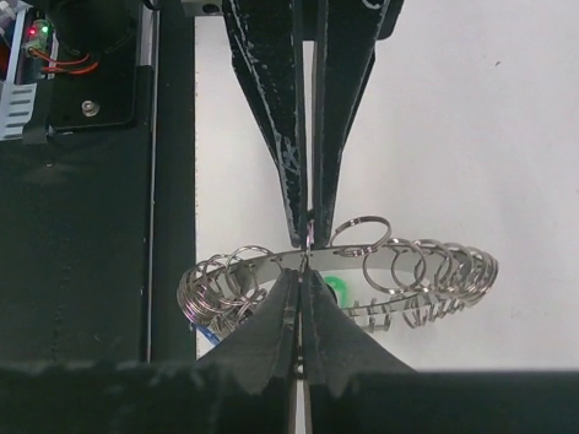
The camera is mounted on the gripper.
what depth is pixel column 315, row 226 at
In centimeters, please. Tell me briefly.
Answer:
From the viewpoint of this photo, pixel column 315, row 226 is 15.6 centimeters away.
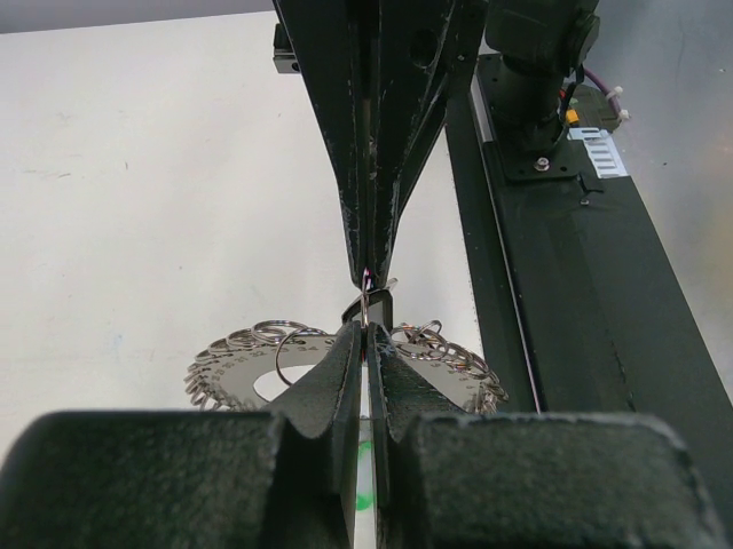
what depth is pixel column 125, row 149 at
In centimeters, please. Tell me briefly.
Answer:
From the viewpoint of this photo, pixel column 125, row 149 is 49.6 centimeters away.
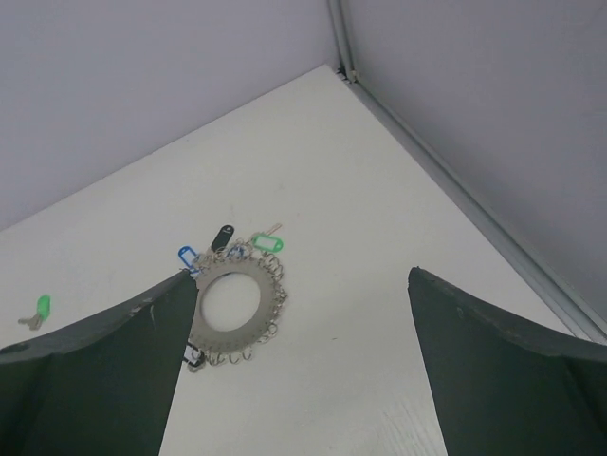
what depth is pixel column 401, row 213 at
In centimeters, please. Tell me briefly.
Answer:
From the viewpoint of this photo, pixel column 401, row 213 is 49.7 centimeters away.
